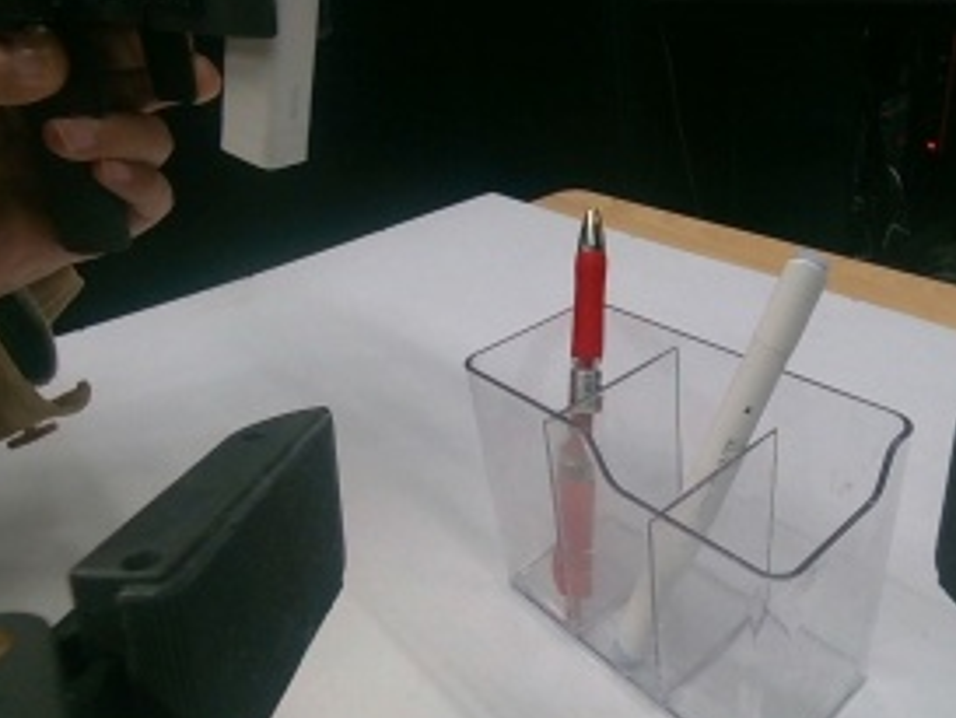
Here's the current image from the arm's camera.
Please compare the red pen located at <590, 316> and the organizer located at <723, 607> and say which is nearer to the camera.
the organizer
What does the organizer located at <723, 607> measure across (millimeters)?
131 millimeters
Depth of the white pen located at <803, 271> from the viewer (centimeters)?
21.2 centimeters
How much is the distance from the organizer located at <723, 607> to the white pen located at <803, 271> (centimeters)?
9.4 centimeters
